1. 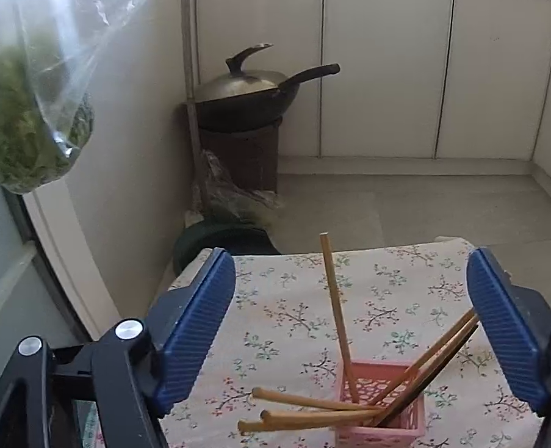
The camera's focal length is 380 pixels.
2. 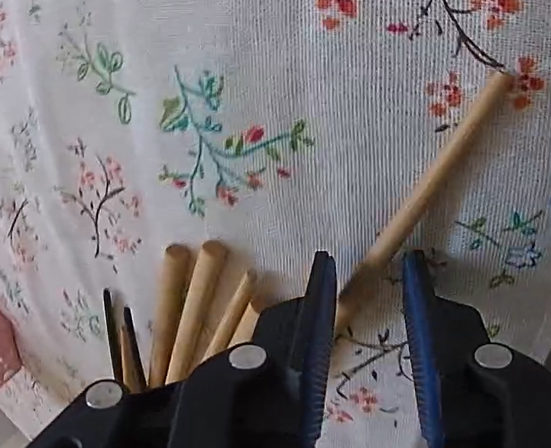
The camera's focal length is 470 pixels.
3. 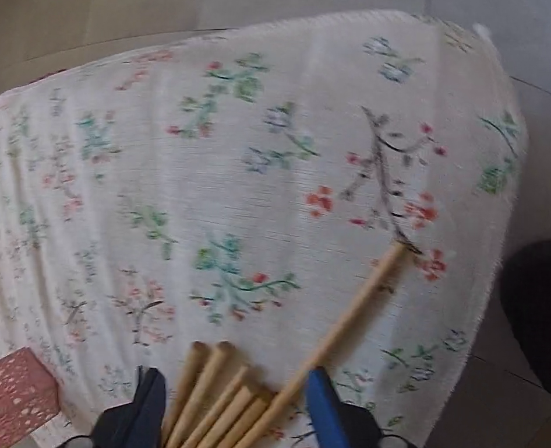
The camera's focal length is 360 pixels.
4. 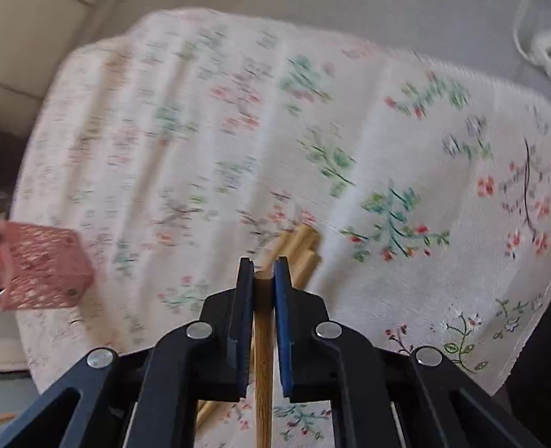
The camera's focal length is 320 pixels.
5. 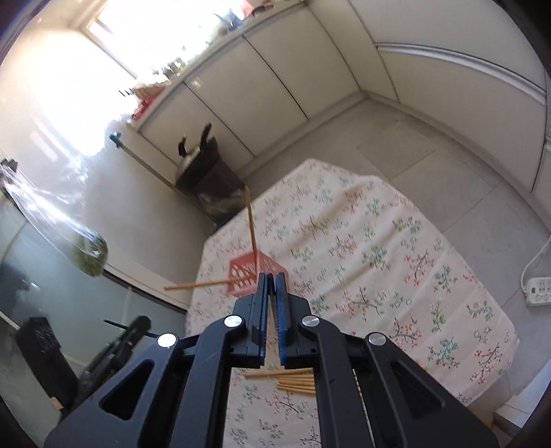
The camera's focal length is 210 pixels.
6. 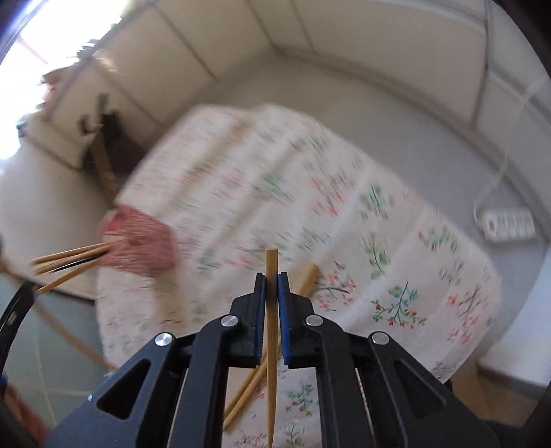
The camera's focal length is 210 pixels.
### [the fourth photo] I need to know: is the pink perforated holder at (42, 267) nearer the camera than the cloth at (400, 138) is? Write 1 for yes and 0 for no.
0

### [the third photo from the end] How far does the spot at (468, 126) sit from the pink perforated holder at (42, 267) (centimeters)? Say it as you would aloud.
Thirty-six centimetres.

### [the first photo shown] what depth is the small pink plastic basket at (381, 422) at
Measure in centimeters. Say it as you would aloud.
Thirty centimetres.

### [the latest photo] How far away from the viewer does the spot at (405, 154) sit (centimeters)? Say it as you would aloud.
Forty-six centimetres.

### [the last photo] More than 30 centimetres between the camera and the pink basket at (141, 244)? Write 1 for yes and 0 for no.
0

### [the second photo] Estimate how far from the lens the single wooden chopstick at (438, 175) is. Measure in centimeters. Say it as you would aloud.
Ten centimetres.

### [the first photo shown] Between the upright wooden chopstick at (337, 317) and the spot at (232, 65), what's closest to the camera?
The upright wooden chopstick at (337, 317).

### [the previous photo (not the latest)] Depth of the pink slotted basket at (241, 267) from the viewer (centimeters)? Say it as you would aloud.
Forty centimetres.

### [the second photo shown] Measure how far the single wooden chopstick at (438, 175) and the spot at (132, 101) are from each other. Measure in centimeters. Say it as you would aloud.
Ten centimetres.

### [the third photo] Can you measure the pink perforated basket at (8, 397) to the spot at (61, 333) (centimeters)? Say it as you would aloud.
Eleven centimetres.

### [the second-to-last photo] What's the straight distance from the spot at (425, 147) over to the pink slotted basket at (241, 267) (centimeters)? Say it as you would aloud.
Eighty-two centimetres.

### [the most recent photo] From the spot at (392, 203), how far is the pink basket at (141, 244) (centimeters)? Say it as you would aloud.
Thirty centimetres.

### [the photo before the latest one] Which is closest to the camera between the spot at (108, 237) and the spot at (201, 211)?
The spot at (108, 237).

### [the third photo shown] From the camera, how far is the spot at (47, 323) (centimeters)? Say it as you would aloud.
Twenty-seven centimetres.

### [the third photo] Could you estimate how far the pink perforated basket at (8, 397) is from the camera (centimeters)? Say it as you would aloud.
Twenty-five centimetres.

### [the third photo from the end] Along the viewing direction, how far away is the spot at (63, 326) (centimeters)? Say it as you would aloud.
Thirty-two centimetres.

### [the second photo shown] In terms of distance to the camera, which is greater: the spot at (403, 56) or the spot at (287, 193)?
The spot at (287, 193).

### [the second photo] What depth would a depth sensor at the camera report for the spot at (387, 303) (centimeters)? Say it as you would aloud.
Thirteen centimetres.

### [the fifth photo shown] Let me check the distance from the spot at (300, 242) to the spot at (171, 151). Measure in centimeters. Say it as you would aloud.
One hundred five centimetres.

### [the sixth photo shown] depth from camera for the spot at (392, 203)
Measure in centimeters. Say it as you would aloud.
Nineteen centimetres.

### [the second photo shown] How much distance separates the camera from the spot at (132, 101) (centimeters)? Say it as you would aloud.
Fourteen centimetres.

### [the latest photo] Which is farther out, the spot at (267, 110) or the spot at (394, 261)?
The spot at (267, 110).

